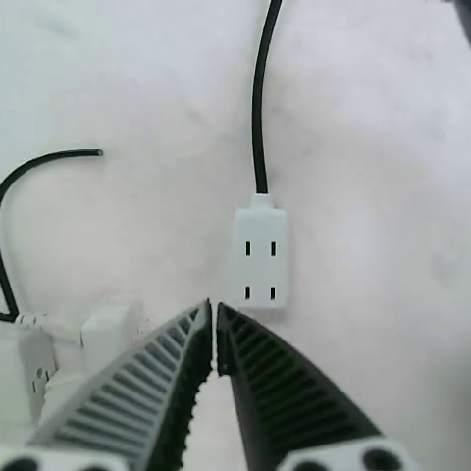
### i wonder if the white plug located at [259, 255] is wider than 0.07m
Nope

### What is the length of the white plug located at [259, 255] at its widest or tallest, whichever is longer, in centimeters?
Approx. 5.8cm

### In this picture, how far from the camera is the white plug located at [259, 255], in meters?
Approx. 0.212m

